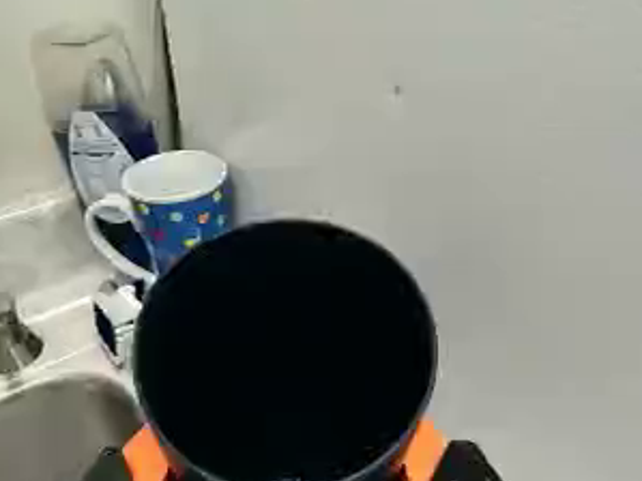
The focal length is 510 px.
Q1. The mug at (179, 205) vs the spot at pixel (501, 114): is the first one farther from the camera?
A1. yes

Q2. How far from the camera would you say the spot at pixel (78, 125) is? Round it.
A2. approximately 44 centimeters

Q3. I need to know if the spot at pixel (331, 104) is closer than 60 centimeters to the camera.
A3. yes

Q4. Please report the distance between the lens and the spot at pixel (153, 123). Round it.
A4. approximately 53 centimeters

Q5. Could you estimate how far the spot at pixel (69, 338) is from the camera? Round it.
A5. approximately 47 centimeters

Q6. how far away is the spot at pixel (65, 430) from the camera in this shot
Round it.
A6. approximately 44 centimeters

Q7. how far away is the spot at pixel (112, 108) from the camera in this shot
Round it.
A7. approximately 44 centimeters

